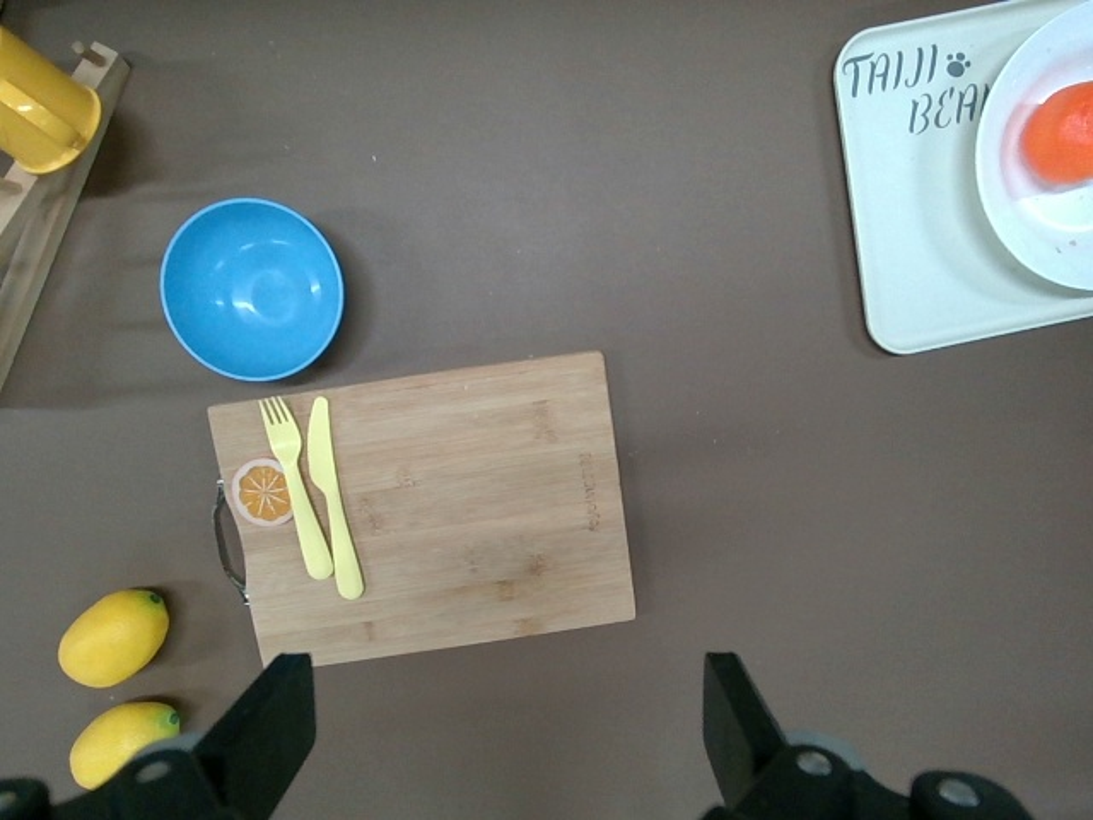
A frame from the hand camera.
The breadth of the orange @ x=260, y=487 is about 47 mm.
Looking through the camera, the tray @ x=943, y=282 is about 567 mm away.
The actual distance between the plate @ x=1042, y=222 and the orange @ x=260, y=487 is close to 703 mm.
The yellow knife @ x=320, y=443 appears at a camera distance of 548 mm.
